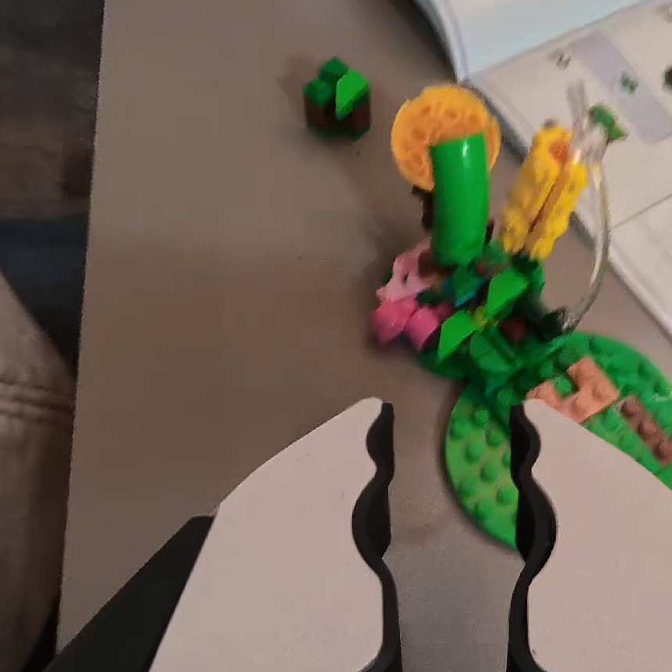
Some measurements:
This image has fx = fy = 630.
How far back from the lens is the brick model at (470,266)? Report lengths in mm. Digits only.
192
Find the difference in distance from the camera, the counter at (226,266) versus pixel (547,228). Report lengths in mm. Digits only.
55
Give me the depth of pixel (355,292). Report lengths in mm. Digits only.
221
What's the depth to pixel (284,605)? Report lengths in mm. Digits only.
77
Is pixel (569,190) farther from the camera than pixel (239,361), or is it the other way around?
pixel (239,361)
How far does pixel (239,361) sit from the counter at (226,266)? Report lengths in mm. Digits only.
36
